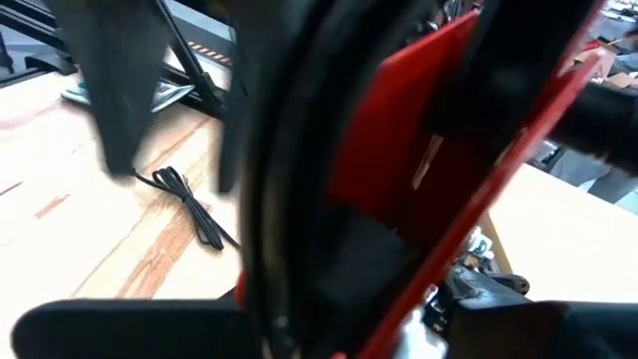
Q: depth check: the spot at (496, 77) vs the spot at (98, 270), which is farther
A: When the spot at (496, 77) and the spot at (98, 270) are compared by camera distance, the farther is the spot at (98, 270).
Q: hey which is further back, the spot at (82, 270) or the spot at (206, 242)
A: Comparing the spot at (206, 242) and the spot at (82, 270), the more distant object is the spot at (206, 242).
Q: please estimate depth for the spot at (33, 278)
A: The photo places the spot at (33, 278) at a depth of 9.4 inches.
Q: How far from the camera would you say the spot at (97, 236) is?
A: The depth of the spot at (97, 236) is 10.8 inches.
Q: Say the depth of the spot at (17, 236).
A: Seen from the camera, the spot at (17, 236) lies at a depth of 10.0 inches.
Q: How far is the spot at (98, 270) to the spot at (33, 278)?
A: From the spot at (98, 270) to the spot at (33, 278) it is 1.6 inches.
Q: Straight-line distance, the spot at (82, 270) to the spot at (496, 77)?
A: The real-world distance between the spot at (82, 270) and the spot at (496, 77) is approximately 12.2 inches.
